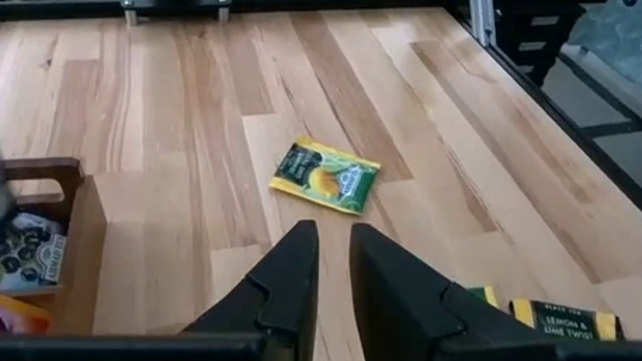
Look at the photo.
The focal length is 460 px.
- deeper object, the spot at pixel x=439, y=292 vs the spot at pixel x=256, y=48: The spot at pixel x=256, y=48.
- camera distance difference the spot at pixel x=618, y=131 vs the spot at pixel x=297, y=264: 1929 millimetres.
- deeper of the spot at pixel x=503, y=73 and the spot at pixel x=18, y=173: The spot at pixel x=503, y=73.
